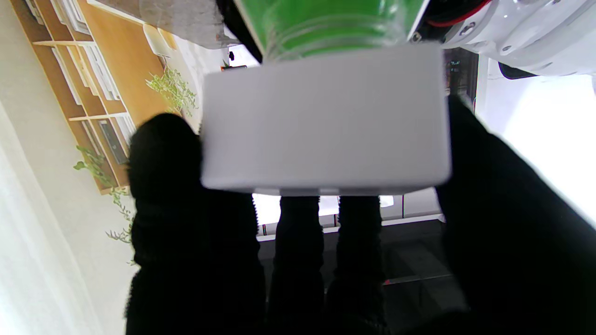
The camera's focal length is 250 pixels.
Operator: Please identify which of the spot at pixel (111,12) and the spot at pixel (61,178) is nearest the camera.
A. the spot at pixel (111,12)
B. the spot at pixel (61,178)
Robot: B
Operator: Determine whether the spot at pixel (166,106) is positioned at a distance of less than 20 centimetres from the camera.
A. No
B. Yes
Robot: A
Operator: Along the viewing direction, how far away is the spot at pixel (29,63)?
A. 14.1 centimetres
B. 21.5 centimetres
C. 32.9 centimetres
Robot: C
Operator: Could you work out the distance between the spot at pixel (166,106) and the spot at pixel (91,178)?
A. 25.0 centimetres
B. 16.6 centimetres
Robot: A
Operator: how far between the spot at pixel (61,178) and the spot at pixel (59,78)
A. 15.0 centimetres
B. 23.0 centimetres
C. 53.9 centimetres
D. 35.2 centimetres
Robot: A
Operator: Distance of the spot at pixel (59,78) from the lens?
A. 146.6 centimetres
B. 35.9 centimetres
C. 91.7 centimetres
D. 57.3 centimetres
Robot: B
